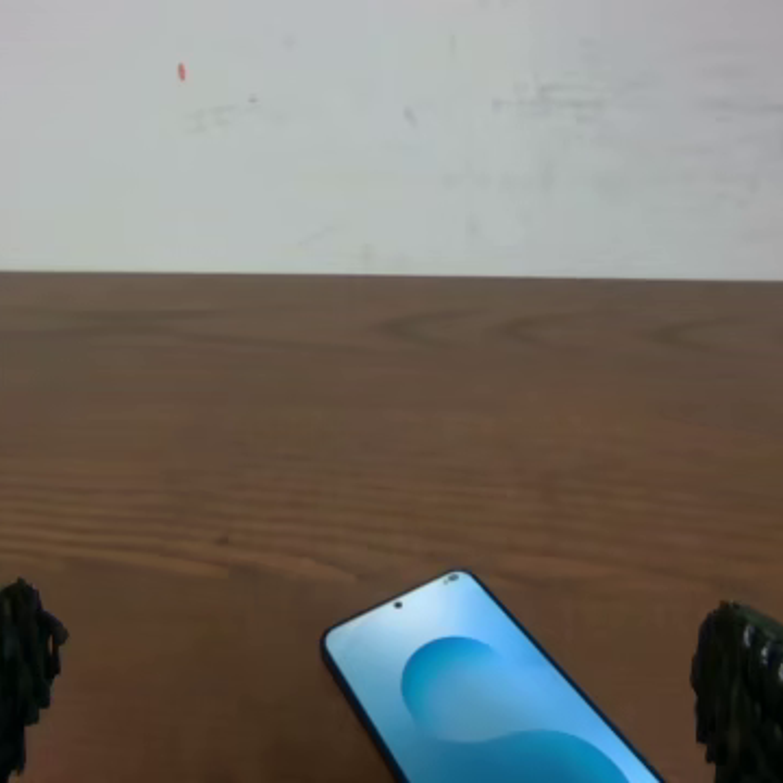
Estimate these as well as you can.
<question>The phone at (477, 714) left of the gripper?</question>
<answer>no</answer>
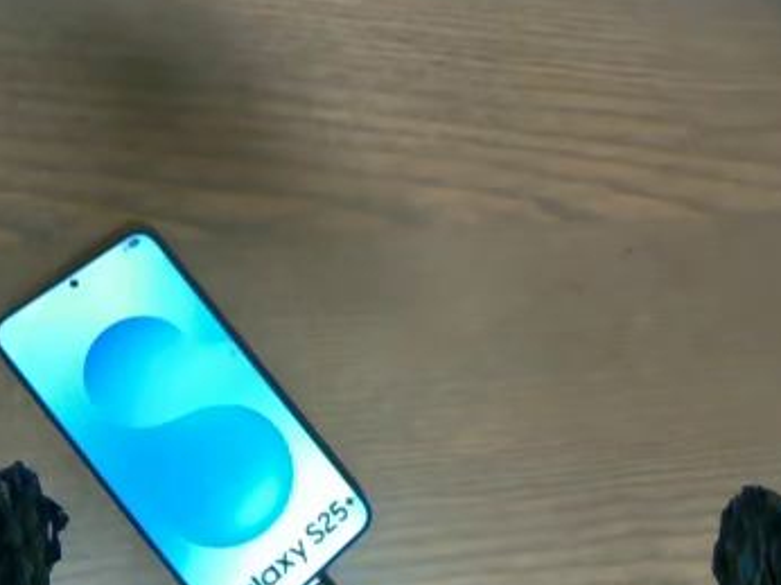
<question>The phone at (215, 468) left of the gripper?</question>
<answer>yes</answer>
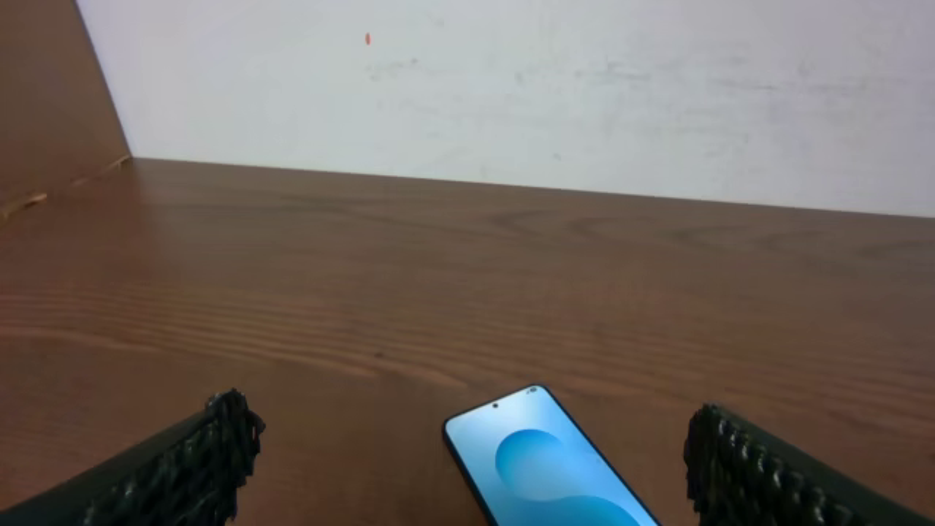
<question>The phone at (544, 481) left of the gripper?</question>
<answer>no</answer>
